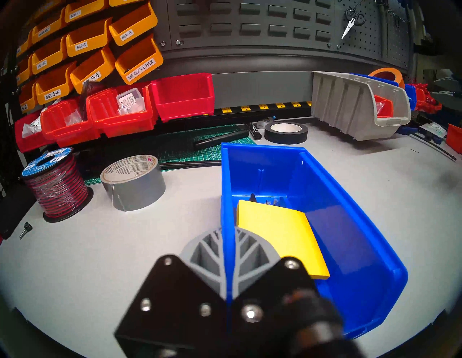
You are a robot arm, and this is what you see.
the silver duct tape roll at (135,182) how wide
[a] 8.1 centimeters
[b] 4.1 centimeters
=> a
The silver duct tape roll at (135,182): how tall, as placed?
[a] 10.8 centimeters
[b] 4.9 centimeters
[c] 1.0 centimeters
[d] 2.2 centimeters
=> b
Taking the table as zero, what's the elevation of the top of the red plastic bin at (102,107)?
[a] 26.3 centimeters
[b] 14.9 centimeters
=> b
